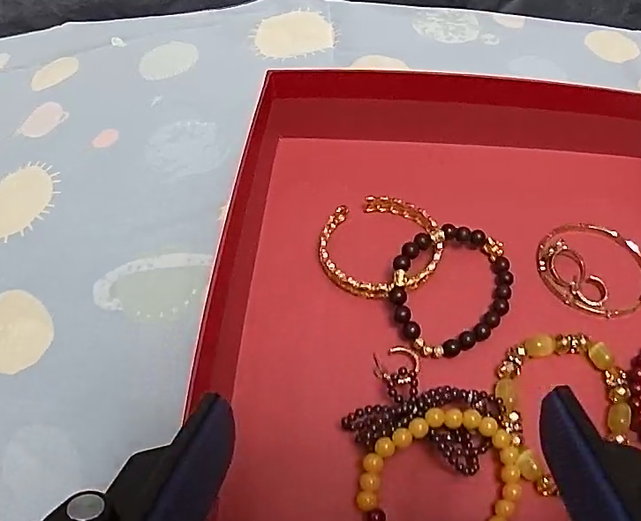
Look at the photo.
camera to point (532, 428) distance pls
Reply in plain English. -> The camera's distance to point (532, 428) comes out to 20.6 cm.
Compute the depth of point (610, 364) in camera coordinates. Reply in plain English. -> The camera is separated from point (610, 364) by 21.4 cm.
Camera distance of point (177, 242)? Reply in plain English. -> The camera sees point (177, 242) at a depth of 27.5 cm.
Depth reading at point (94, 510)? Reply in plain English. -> The camera is separated from point (94, 510) by 7.9 cm.
